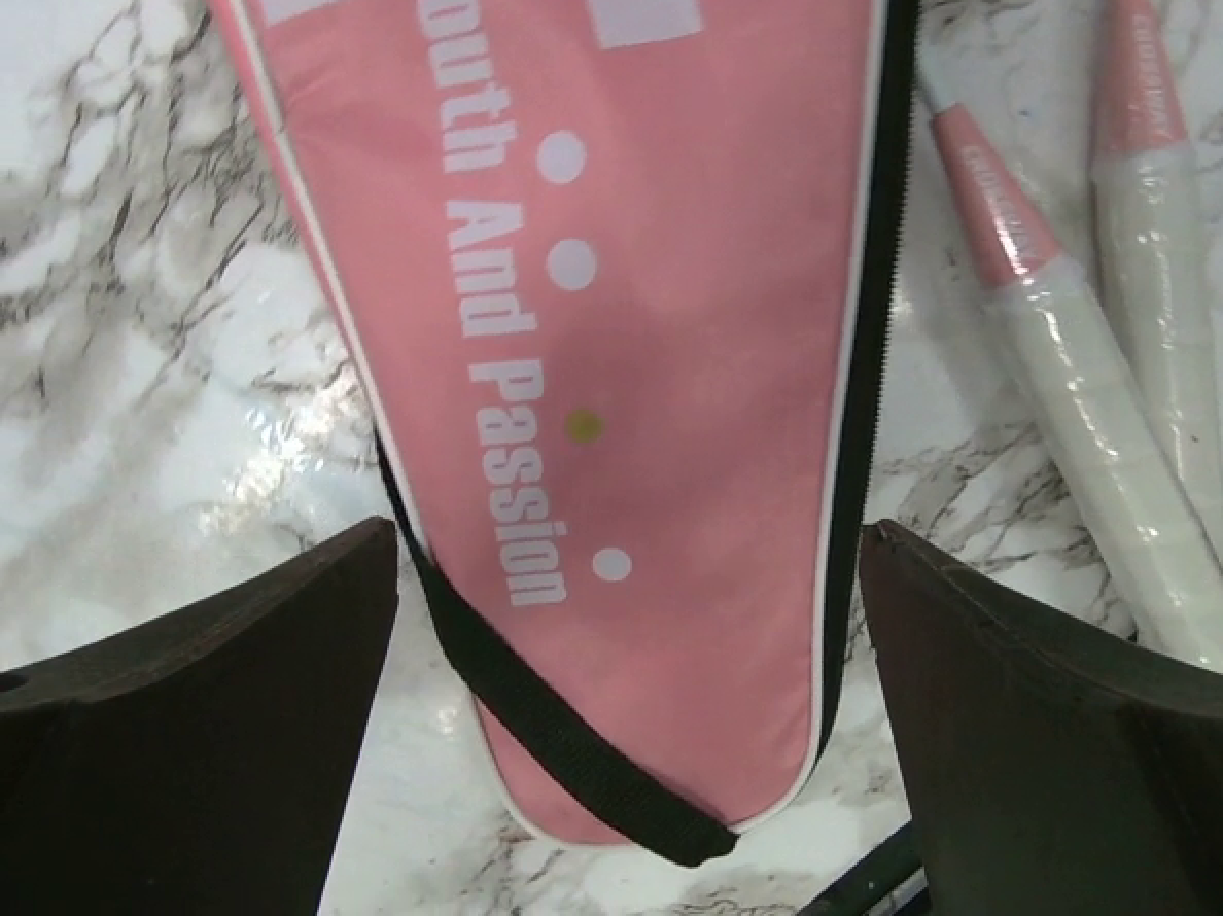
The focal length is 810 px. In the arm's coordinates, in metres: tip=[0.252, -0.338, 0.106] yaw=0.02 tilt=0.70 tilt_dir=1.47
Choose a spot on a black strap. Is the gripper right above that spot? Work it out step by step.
Black strap: pixel (624, 797)
Going straight down, the gripper lands at: (617, 469)
Gap right in the picture ≈ 0.001 m
Gap up in the picture ≈ -0.098 m
Picture right, in the arm's axes = (cos(yaw), sin(yaw)) = (cos(0.02), sin(0.02)) = (1.000, 0.020)
Picture up, in the arm's axes = (-sin(yaw), cos(yaw)) = (-0.020, 1.000)
Move = gap right × picture right + gap up × picture up = 0.001 × (1.000, 0.020) + (-0.098) × (-0.020, 1.000) = (0.003, -0.098) m
Goal = tip + move = (0.252, -0.338) + (0.003, -0.098) = (0.255, -0.436) m
Distance to move = √(0.003² + (-0.098)²) = 0.098 m
Lined up (within 0.02 m)? 0.098 ≥ 0.02, so no
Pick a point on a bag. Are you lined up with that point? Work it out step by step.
Bag: pixel (573, 155)
Going straight down, the gripper lands at: (617, 469)
Gap right in the picture ≈ -0.010 m
Gap up in the picture ≈ 0.074 m
Picture right, in the arm's axes = (cos(yaw), sin(yaw)) = (cos(0.02), sin(0.02)) = (1.000, 0.020)
Picture up, in the arm's axes = (-sin(yaw), cos(yaw)) = (-0.020, 1.000)
Move = gap right × picture right + gap up × picture up = -0.010 × (1.000, 0.020) + 0.074 × (-0.020, 1.000) = (-0.011, 0.074) m
Goal = tip + move = (0.252, -0.338) + (-0.011, 0.074) = (0.241, -0.264) m
Distance to move = √((-0.011)² + 0.074²) = 0.075 m
Lined up (within 0.02 m)? 0.075 ≥ 0.02, so no
